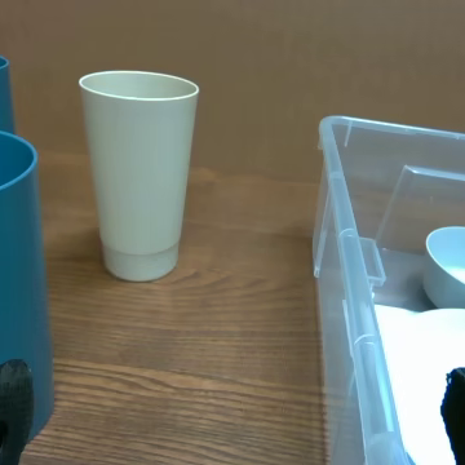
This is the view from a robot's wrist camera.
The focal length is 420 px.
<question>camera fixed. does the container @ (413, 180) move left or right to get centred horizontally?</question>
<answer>left</answer>
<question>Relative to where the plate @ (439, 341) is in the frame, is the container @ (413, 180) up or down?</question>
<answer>up</answer>
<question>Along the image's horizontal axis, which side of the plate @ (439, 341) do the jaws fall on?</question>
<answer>left</answer>
